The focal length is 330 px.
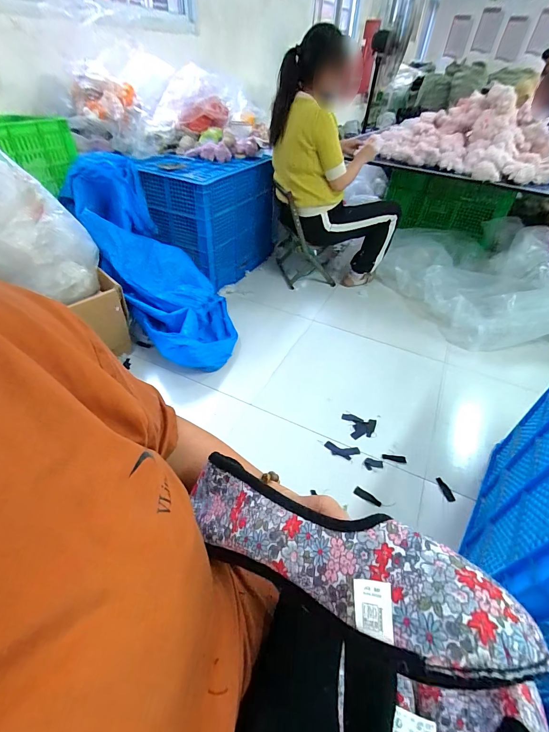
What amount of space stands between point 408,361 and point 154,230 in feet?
4.020

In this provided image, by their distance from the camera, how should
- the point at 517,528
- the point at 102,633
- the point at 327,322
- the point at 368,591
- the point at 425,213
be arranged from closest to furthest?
the point at 102,633 → the point at 368,591 → the point at 517,528 → the point at 327,322 → the point at 425,213

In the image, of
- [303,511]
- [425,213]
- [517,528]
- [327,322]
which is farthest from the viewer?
[425,213]

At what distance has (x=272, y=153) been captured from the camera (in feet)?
5.435

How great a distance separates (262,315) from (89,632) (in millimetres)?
1525

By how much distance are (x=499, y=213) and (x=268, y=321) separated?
166.1 centimetres

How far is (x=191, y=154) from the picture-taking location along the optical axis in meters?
1.674

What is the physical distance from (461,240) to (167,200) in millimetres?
1577

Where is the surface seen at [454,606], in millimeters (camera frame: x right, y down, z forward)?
(97, 129, 180)

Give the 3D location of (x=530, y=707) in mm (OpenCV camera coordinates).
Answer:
(194, 259, 254)

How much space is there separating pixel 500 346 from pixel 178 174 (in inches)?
61.20

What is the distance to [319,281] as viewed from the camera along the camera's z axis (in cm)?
181.8

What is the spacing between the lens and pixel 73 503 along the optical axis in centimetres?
17.7

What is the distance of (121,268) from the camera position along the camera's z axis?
1.332 meters

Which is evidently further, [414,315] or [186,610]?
[414,315]

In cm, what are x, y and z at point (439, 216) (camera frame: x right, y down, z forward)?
(103.2, -93.7, 211.1)

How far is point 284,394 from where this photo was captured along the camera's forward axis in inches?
49.14

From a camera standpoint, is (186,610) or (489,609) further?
(186,610)

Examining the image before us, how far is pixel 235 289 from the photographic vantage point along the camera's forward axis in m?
1.725

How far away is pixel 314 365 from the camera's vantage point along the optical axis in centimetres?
137.9

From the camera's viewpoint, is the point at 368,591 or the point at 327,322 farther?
the point at 327,322

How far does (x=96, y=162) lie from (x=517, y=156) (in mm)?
1864

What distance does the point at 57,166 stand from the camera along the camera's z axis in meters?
1.368
